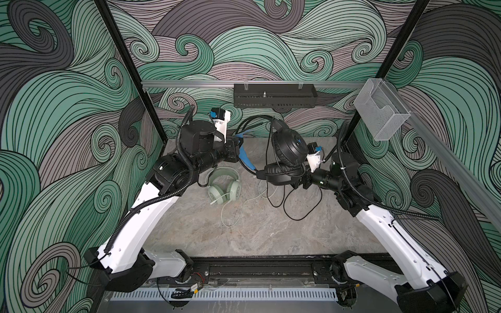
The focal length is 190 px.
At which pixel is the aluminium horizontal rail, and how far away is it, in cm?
(149, 84), 96.9 cm
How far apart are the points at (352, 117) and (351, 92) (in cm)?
17.9
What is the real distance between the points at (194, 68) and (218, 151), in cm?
64.5
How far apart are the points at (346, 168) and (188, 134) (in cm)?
41.9
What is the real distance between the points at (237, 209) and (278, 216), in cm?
19.7
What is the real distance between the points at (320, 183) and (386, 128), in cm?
45.8
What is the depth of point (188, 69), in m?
0.946
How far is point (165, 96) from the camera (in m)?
1.060
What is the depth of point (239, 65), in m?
0.923
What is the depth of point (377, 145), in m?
0.989
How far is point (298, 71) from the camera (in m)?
0.956
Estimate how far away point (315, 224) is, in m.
0.885
